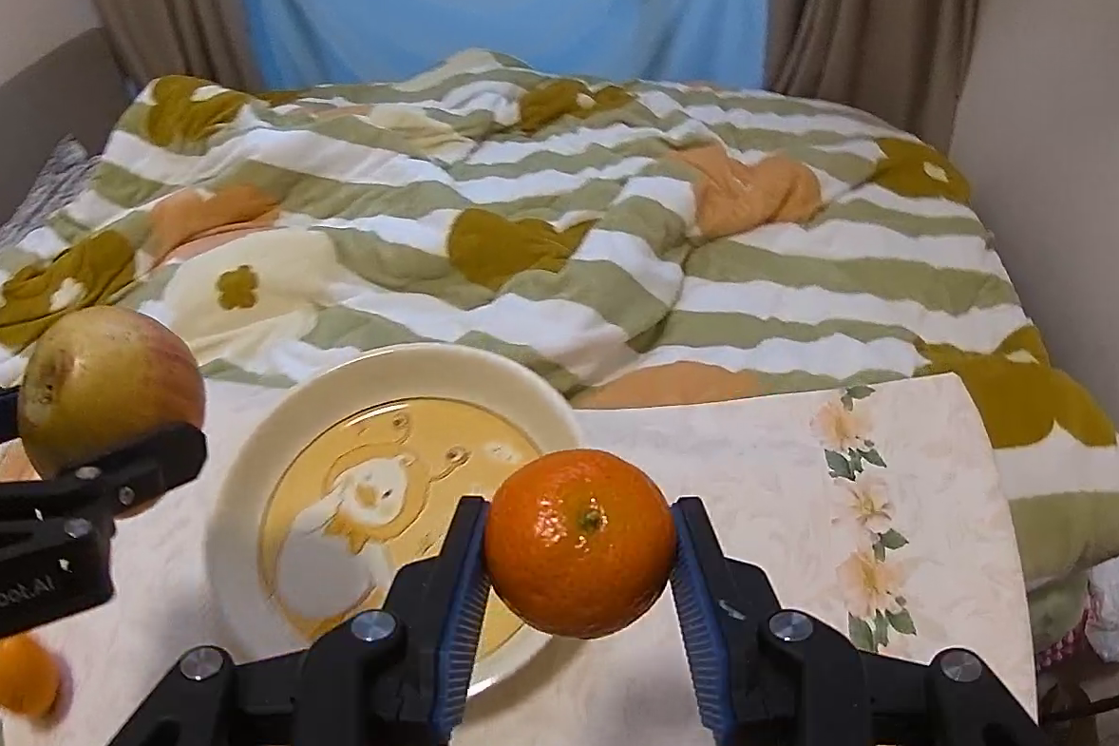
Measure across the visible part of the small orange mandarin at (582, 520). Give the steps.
Actual span ≈ 3.6 cm
Edges: (568, 638), (592, 449)
Apparent span = sqrt((592 - 568)^2 + (638 - 449)^2) = 191 px
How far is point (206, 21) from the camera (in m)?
1.04
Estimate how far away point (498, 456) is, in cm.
30.4
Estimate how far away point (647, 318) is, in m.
0.61
